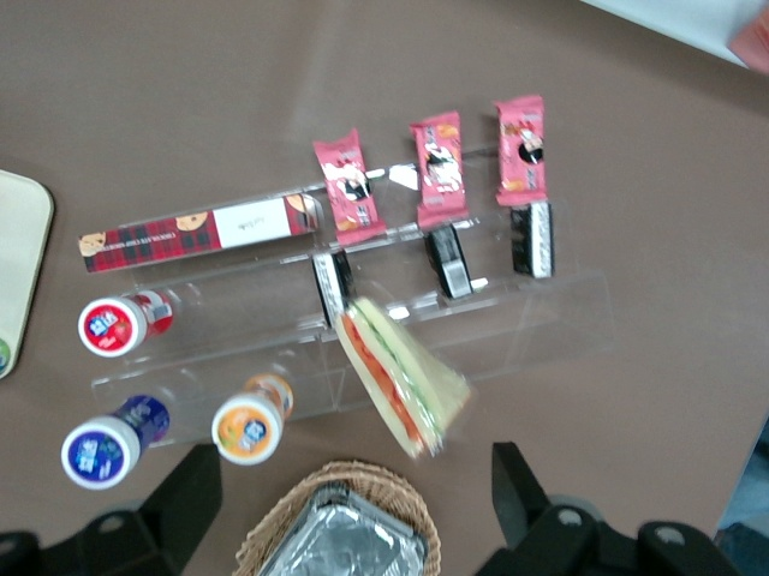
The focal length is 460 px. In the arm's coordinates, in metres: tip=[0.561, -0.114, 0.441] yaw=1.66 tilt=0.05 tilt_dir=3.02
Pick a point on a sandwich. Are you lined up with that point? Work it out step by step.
Sandwich: at (417, 395)
Spot straight below the gripper: (377, 326)
Gap right in the picture ≈ 0.032 m
Gap up in the picture ≈ -0.049 m
Picture right, in the arm's axes = (cos(yaw), sin(yaw)) = (cos(1.66), sin(1.66)) = (-0.089, 0.996)
Picture up, in the arm's axes = (-sin(yaw), cos(yaw)) = (-0.996, -0.089)
Move = gap right * picture right + gap up * picture up = 0.032 * (-0.089, 0.996) + (-0.049) * (-0.996, -0.089) = (0.046, 0.036) m
Goal = tip + move = (0.561, -0.114) + (0.046, 0.036) = (0.607, -0.078) m
Distance to move = sqrt(0.046^2 + 0.036^2) = 0.058 m
Lined up (within 0.02 m)? 0.058 >= 0.02, so no
